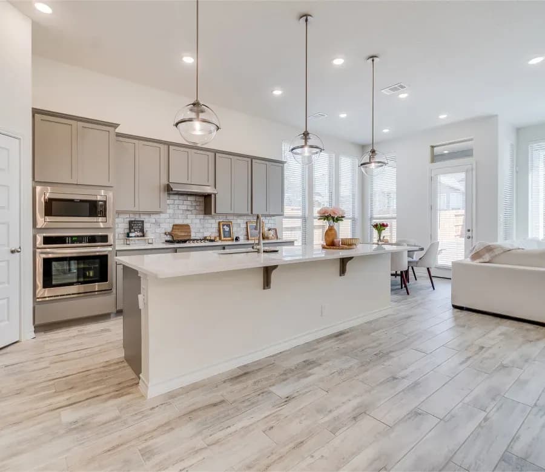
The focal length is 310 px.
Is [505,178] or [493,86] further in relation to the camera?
[505,178]

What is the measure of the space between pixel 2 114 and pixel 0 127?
140 mm

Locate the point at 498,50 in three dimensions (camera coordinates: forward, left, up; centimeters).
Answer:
(368, -267, 220)

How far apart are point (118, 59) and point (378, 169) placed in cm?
356

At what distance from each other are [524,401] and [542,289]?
2210mm

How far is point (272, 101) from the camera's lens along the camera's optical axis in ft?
17.2

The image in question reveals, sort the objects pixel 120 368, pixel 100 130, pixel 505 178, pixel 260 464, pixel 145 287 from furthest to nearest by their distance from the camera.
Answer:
1. pixel 505 178
2. pixel 100 130
3. pixel 120 368
4. pixel 145 287
5. pixel 260 464

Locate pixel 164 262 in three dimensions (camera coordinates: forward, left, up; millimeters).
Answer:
(2348, 817, -199)

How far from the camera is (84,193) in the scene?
12.0ft

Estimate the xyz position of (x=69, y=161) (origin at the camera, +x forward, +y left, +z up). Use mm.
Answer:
(3562, 2322, 850)

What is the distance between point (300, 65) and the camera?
4004mm

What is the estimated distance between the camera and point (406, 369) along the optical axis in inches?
100

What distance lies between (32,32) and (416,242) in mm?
7263

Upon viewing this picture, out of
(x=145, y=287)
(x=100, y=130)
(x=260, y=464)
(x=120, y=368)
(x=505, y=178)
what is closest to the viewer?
(x=260, y=464)

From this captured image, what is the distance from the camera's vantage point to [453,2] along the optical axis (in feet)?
9.57

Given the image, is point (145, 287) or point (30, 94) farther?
point (30, 94)

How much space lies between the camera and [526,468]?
1522mm

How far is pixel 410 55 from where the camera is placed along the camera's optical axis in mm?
3791

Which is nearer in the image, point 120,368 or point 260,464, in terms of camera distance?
point 260,464

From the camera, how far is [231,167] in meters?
5.28

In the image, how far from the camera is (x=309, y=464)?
5.07 feet

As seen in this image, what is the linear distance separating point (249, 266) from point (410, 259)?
14.5ft

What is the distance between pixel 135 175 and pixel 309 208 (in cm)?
380
